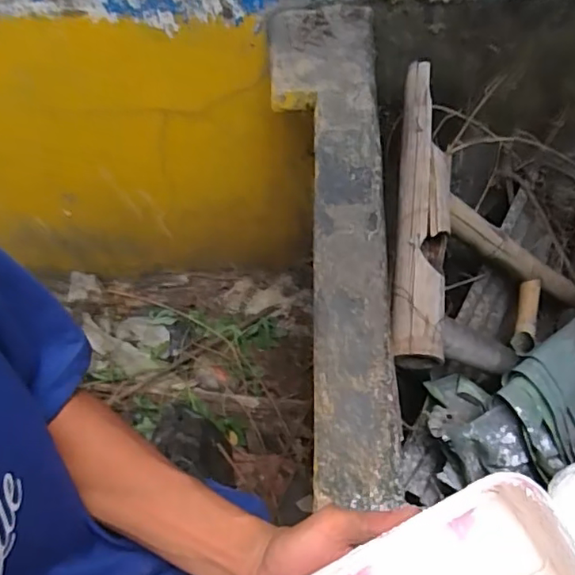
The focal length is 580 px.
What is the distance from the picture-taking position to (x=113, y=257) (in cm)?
158.0

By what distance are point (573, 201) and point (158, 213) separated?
0.943 m

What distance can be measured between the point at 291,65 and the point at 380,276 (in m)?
0.376

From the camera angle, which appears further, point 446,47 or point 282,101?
point 446,47

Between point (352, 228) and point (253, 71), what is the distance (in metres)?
0.464

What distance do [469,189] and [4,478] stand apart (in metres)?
1.202

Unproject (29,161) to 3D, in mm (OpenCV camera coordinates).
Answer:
(-526, -243, 1303)

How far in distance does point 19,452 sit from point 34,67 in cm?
96.1

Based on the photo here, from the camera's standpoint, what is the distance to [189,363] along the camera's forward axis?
144.9 centimetres

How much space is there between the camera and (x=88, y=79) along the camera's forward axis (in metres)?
1.135

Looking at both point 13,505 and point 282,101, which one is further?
point 282,101

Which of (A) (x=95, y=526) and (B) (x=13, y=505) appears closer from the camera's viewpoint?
(B) (x=13, y=505)

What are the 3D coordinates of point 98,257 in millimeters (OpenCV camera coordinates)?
(-479, -60, 1570)

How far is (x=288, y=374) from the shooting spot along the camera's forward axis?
153.4 cm

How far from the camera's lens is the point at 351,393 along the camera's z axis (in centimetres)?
63.7

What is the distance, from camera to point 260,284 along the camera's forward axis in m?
1.590

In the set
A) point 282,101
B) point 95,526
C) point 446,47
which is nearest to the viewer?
point 95,526

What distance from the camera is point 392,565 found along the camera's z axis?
1.142 feet

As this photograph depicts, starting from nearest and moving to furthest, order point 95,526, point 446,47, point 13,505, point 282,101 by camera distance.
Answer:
1. point 13,505
2. point 95,526
3. point 282,101
4. point 446,47

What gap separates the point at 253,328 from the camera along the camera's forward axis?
147.1 centimetres

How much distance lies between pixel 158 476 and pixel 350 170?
0.520m

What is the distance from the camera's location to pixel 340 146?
0.811 m

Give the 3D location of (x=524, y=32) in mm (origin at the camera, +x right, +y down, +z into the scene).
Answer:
(393, -403, 980)
